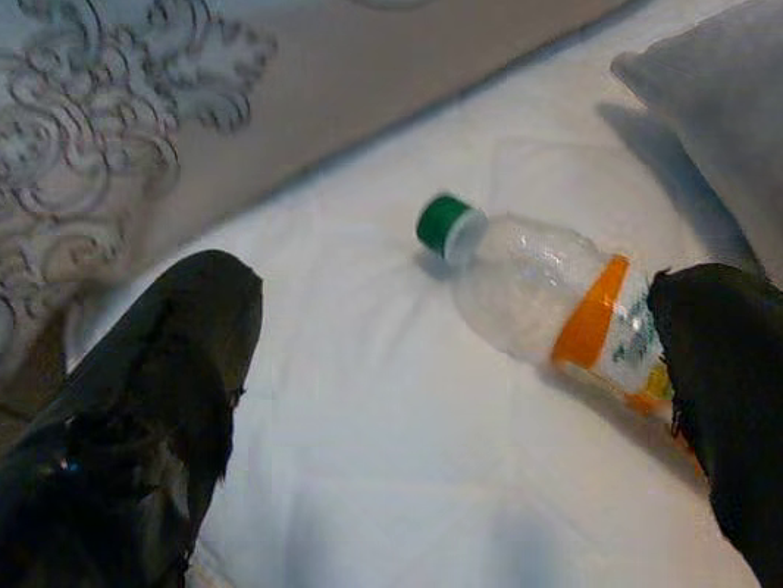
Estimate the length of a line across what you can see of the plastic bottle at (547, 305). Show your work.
True span ≈ 6.8 cm
Edges: (523, 361), (579, 234)
Apparent span = sqrt((579 - 523)^2 + (361 - 234)^2) = 139 px
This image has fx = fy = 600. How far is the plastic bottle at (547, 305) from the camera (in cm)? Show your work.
Distance = focal length * true span / apparent span = 600 * 6.8 / 139 = 29.4 cm
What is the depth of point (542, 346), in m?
0.29
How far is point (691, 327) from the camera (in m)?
0.09
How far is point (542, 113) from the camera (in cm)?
40.9
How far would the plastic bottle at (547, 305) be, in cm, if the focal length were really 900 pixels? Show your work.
Distance = focal length * true span / apparent span = 900 * 6.8 / 139 = 44.0 cm
